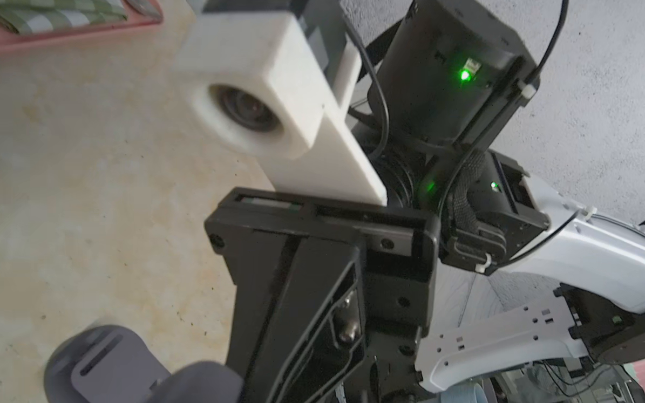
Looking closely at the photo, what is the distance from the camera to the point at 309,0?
7.8cm

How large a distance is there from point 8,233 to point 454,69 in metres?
0.35

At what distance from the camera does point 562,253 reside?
254 mm

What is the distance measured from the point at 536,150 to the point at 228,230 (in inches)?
24.23

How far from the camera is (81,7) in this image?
443mm

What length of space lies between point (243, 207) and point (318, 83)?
0.08 metres

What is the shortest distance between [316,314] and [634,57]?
648 mm

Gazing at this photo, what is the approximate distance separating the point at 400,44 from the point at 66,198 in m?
0.34

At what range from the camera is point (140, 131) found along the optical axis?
1.498ft

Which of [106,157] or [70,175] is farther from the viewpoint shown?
[106,157]

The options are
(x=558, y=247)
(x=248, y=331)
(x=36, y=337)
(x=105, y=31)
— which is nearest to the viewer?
(x=248, y=331)

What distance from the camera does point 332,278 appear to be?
12.0 centimetres

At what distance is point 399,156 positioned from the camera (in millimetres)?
189

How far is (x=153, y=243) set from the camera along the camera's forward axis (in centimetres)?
40.6

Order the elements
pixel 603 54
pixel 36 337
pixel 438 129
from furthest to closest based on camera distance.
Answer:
pixel 603 54
pixel 36 337
pixel 438 129

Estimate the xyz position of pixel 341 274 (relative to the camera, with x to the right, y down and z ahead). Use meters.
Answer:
(0.007, 0.024, 0.121)

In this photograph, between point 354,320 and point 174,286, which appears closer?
point 354,320

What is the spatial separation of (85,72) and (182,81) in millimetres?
432

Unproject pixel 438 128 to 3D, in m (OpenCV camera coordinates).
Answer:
(0.056, -0.032, 0.173)

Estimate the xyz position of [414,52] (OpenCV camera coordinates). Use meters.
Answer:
(0.041, -0.060, 0.162)

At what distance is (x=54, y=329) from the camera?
304 millimetres

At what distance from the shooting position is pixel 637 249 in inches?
10.61

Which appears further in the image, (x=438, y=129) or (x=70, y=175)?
(x=70, y=175)
